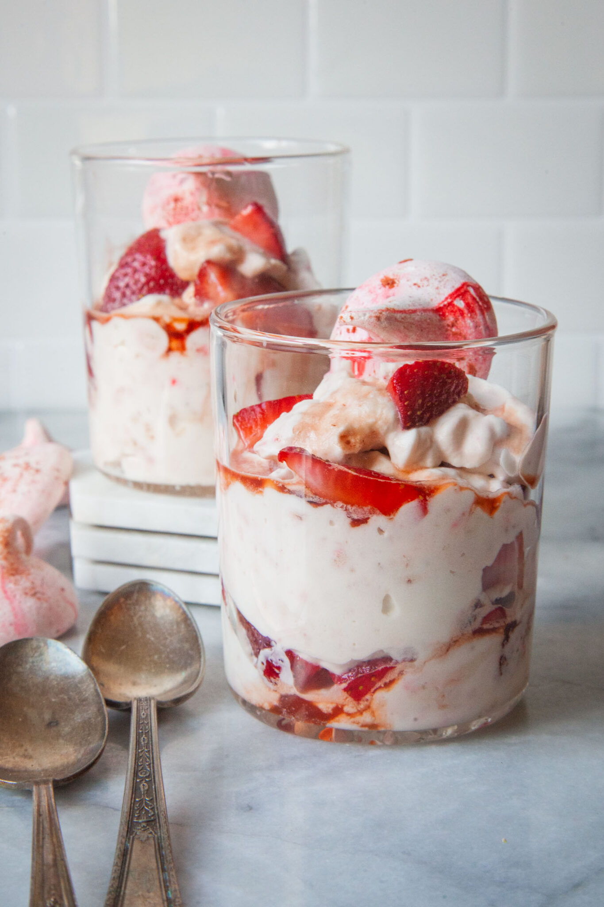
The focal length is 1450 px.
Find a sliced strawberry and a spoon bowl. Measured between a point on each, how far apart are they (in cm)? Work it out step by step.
Sliced strawberry: at (351, 483), depth ≈ 33.1 cm
Spoon bowl: at (144, 647), depth ≈ 39.1 cm
Difference across the image ≈ 7.0 cm
Depth difference = 39.1 − 33.1 = 6.0 cm
Straight-line distance = √(difference across the image² + depth difference²) = √(7.0² + 6.0²) = 9.2 cm
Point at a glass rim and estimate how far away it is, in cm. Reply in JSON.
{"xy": [367, 345], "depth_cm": 32.9}
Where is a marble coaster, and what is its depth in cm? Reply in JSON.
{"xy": [145, 549], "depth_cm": 45.1}
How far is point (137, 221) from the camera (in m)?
0.45
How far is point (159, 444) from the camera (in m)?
0.45
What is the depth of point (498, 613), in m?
0.35
